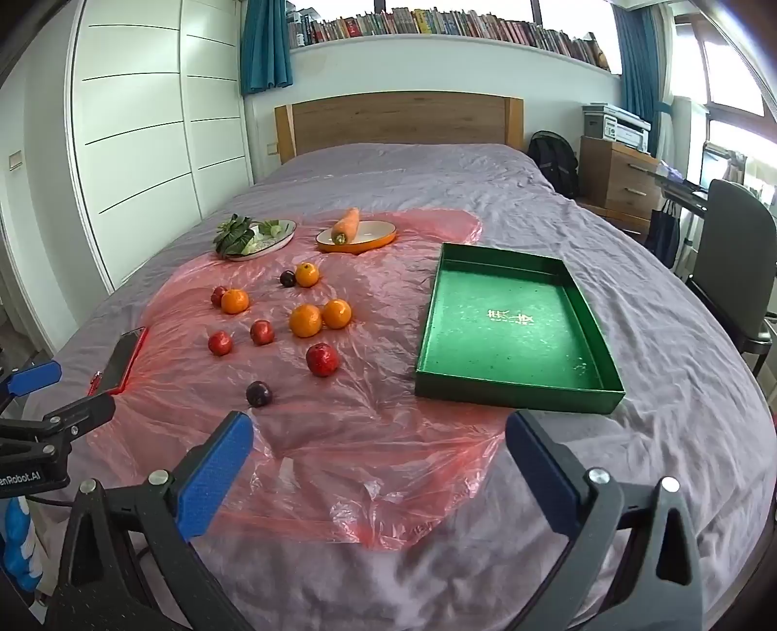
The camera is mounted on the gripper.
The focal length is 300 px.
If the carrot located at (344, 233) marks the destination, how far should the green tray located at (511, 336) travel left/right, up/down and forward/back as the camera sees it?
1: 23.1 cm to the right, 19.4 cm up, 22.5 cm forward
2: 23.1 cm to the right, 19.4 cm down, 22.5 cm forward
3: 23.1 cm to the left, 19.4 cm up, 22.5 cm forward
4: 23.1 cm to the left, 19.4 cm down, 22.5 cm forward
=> 3
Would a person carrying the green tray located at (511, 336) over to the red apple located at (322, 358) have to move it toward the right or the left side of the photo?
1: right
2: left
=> 2
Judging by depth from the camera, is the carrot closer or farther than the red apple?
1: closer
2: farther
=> 2
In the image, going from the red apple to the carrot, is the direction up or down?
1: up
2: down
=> 1
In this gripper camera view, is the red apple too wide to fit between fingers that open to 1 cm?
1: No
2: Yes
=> 2
